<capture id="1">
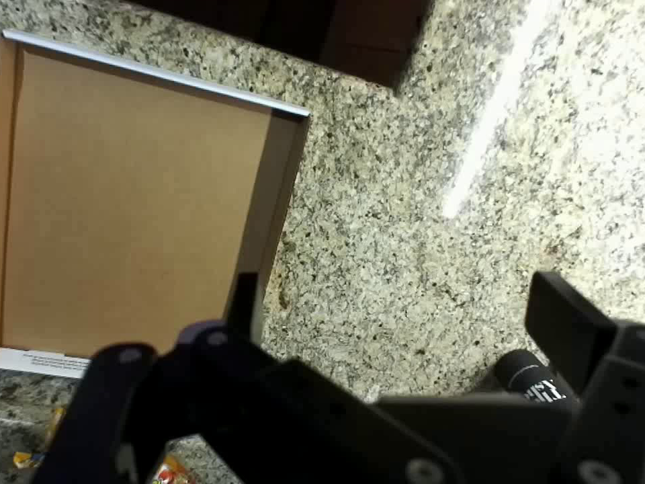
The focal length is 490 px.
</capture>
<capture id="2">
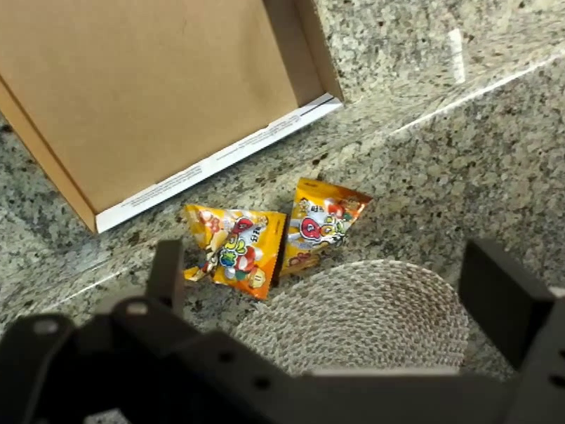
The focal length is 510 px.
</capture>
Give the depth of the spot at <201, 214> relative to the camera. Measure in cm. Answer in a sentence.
The picture puts the spot at <201, 214> at a depth of 49.8 centimeters.
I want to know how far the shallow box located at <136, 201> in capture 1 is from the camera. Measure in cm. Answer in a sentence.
From where the picture was taken, the shallow box located at <136, 201> in capture 1 is about 59.5 centimeters away.
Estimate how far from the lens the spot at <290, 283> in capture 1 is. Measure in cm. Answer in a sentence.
Looking through the camera, the spot at <290, 283> in capture 1 is about 68.1 centimeters away.
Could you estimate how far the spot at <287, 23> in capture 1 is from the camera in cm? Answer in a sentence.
In camera coordinates, the spot at <287, 23> in capture 1 has a depth of 55.2 centimeters.
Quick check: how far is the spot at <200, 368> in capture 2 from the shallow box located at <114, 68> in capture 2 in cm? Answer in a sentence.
Measured point to point, the spot at <200, 368> in capture 2 and the shallow box located at <114, 68> in capture 2 are 50.3 centimeters apart.
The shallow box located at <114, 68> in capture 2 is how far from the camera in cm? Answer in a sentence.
In camera coordinates, the shallow box located at <114, 68> in capture 2 has a depth of 52.8 centimeters.
